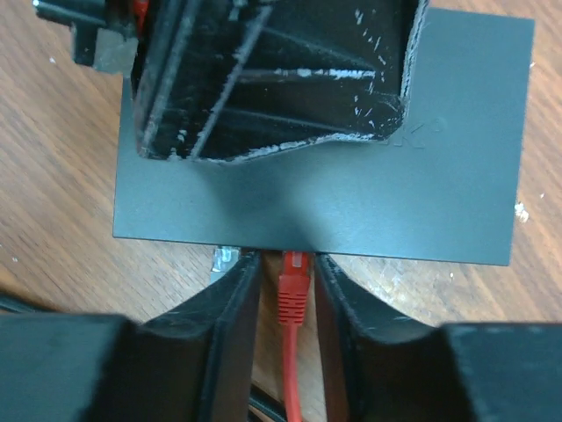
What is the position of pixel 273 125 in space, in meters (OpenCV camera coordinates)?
(-0.004, -0.022, 0.085)

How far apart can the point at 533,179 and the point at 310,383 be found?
5.69 inches

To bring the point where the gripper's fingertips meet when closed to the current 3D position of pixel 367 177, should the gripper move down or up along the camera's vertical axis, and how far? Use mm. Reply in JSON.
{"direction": "up", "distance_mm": 33}

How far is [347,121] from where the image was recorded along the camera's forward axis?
99 mm

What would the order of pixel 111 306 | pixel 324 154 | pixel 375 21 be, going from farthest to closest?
pixel 111 306
pixel 324 154
pixel 375 21

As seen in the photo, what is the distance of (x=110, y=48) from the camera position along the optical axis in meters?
0.064

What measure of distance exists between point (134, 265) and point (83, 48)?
11.2 centimetres

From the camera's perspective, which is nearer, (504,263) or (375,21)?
(375,21)

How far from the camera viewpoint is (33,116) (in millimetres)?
151

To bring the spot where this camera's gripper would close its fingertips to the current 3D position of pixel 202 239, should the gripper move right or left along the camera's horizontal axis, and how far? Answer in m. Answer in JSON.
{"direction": "left", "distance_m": 0.032}

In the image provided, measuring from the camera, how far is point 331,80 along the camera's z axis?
0.082 meters

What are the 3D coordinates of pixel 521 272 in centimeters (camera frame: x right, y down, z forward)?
(11.3, 2.7, 16.6)

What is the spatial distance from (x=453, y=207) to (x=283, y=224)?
68mm

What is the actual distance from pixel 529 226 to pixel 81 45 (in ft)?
0.619

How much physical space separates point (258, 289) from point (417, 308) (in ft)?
0.266

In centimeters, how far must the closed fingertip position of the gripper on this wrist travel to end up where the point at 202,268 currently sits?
3.9

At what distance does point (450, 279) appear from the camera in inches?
6.46

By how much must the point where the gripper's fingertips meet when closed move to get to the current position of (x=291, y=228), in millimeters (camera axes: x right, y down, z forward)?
(3, -13, -13)

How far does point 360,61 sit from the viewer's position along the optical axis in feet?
0.267

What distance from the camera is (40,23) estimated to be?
14.9 centimetres

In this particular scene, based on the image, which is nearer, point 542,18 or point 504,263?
point 504,263

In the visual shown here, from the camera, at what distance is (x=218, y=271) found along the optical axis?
0.473 ft

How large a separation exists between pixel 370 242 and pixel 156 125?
96mm

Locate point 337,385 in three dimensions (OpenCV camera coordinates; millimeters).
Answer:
(10, 34, 69)

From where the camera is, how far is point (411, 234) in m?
0.137

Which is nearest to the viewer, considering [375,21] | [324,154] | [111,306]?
[375,21]
